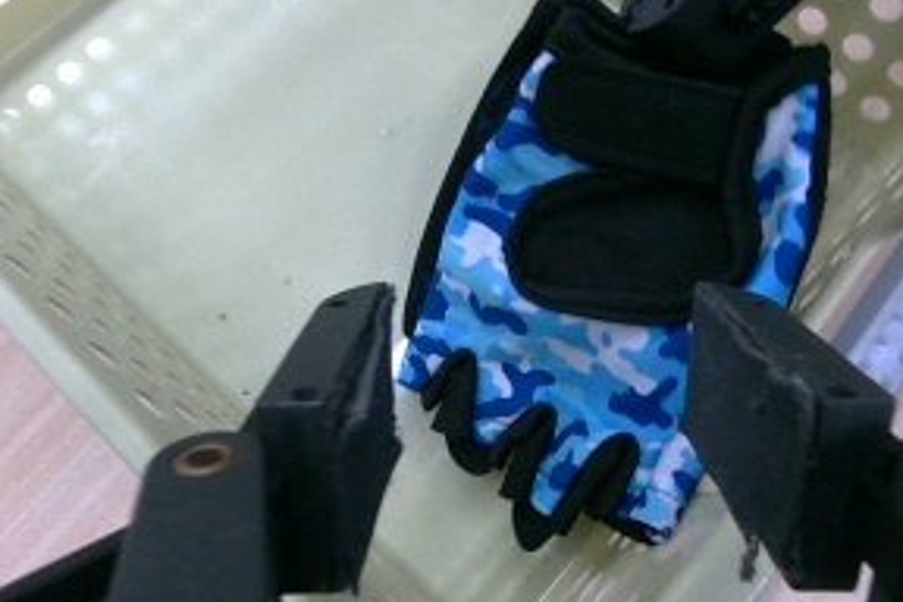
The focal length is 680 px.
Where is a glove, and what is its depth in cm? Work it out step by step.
Location: (634, 183)
Opposite edges: (506, 498), (687, 74)
Size in the image = √((687 − 506)² + (498 − 74)²) = 461 px
Real size ≈ 10.3 cm
Depth = focal length × real size ÷ size in the image = 680 × 10.3 ÷ 461 = 15.2 cm
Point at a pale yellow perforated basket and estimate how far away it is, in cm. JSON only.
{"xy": [148, 92], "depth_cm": 24.3}
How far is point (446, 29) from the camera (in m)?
0.249
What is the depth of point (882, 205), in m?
0.181
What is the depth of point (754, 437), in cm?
8.1
